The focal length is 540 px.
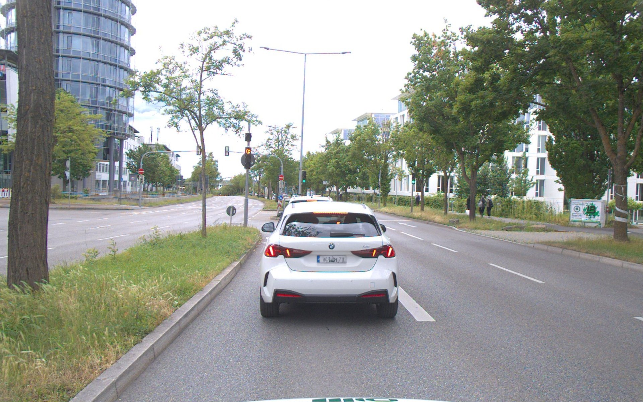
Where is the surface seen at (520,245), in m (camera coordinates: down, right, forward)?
(1.55, 6.59, 18.35)

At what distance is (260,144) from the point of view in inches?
3080

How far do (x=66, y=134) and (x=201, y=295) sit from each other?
152 ft

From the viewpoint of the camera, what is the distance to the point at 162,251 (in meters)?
12.4

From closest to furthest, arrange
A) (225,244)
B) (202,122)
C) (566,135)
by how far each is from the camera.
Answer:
(225,244) → (202,122) → (566,135)

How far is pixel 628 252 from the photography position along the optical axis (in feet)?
45.4

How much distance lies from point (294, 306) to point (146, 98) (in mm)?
11415

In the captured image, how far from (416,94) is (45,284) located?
1187 inches

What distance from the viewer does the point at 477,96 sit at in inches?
767

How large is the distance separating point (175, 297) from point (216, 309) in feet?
1.84

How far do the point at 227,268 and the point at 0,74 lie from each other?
6504 cm

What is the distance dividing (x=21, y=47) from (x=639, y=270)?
41.1 feet

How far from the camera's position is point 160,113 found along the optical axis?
14323 millimetres

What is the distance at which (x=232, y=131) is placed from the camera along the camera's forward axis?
15111 mm

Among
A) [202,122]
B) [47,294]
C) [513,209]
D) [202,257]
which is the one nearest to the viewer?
[47,294]

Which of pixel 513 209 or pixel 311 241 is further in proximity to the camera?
pixel 513 209

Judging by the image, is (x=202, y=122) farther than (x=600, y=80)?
No

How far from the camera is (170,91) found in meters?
14.1

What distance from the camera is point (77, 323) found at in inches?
206

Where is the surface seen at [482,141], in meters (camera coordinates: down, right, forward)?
(-3.22, 9.42, 32.63)

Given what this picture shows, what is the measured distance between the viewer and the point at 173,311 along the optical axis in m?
6.45

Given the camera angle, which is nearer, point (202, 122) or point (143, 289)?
point (143, 289)

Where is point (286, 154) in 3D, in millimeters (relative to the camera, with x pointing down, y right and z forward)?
(-5048, -4888, 66143)
